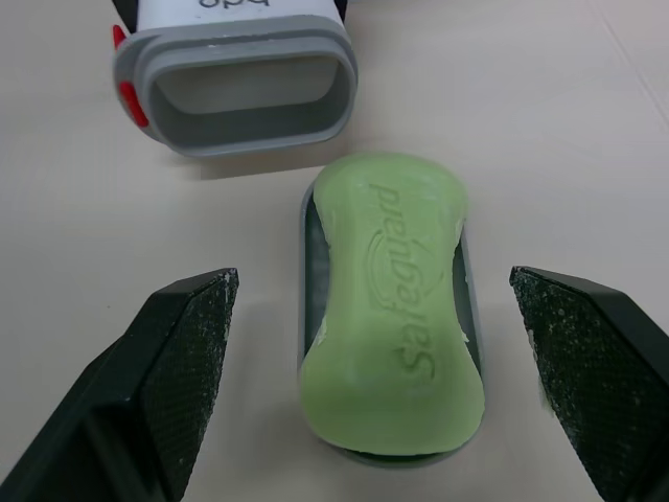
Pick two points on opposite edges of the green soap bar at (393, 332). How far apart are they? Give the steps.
Physical size ≈ 8.4 cm
Endpoints: (393, 154), (393, 455)
Apparent size = 455 − 154 = 301 px
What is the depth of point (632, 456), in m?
0.062
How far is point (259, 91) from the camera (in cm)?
12.4
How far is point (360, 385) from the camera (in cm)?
9.3
